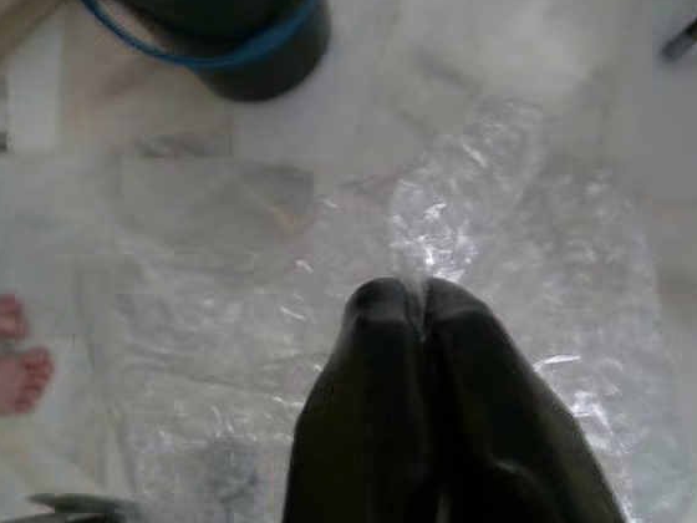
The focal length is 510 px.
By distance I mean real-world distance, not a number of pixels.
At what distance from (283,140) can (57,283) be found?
436mm

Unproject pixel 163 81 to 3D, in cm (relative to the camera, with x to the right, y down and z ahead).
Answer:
(-30.8, -29.8, 83.8)

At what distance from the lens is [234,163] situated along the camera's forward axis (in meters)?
0.792

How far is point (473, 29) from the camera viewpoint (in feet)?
2.411

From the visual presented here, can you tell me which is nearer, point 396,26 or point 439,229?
point 439,229

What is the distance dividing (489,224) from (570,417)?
0.062m

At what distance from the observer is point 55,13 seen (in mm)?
883

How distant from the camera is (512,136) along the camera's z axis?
0.124 metres

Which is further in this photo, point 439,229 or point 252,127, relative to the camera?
point 252,127

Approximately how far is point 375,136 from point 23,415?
69.9cm

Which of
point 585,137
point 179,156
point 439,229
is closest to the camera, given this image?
point 439,229

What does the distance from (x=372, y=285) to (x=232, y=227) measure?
2.327ft

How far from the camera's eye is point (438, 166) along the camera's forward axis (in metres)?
0.114

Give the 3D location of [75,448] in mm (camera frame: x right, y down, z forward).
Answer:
(-415, 285, 748)

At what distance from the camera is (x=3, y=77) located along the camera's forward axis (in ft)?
2.937

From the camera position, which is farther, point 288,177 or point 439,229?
point 288,177

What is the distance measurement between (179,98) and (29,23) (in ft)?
0.976

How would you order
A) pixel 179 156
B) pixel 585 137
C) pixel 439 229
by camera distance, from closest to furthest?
pixel 439 229 < pixel 585 137 < pixel 179 156

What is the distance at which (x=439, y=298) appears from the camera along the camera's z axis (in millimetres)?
83

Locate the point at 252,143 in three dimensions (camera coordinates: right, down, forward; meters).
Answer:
(-0.152, -0.183, 0.793)

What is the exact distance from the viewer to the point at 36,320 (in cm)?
80.7

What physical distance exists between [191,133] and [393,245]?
786mm

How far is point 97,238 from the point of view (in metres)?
0.811
